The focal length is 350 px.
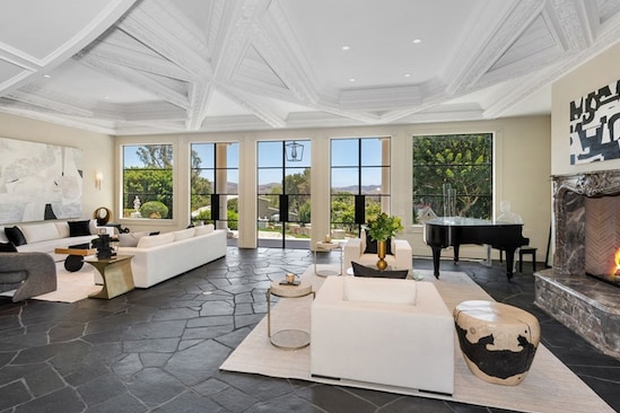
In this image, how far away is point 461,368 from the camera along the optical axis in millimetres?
3376

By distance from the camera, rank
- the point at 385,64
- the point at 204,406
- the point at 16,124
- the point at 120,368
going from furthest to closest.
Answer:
the point at 16,124 > the point at 385,64 > the point at 120,368 > the point at 204,406

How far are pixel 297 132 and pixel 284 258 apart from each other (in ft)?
12.2

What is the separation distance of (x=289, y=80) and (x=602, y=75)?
4254mm

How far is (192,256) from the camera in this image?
283 inches

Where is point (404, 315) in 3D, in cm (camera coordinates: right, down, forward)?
(76, 88, 285)

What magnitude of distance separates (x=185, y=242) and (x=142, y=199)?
17.8ft

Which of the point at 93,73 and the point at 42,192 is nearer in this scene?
the point at 93,73

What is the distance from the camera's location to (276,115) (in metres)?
8.78

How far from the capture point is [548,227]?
8376 millimetres

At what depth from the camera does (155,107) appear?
8.53m

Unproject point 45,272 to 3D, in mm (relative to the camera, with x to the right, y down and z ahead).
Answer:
(-4256, 1060, 5433)

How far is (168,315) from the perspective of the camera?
15.3 ft

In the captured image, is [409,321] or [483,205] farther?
[483,205]

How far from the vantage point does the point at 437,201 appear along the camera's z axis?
9.46 meters

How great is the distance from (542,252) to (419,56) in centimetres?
590

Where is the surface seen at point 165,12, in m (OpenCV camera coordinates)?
(-1.63, -2.19, 3.79)

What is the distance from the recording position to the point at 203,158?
11107mm

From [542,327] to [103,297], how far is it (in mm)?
6163

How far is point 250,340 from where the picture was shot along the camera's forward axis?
390 cm

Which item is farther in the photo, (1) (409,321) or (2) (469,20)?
(2) (469,20)

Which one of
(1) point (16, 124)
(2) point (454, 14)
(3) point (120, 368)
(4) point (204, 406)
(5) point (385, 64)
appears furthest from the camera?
(1) point (16, 124)

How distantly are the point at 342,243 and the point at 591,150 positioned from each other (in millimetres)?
4913
